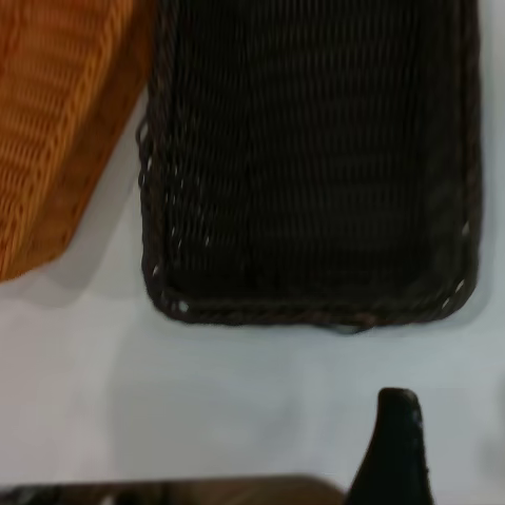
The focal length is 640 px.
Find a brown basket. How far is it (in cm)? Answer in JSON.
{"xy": [310, 139], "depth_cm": 47.5}
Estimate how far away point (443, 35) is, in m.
0.38
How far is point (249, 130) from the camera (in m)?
0.49
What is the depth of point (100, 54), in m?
0.46
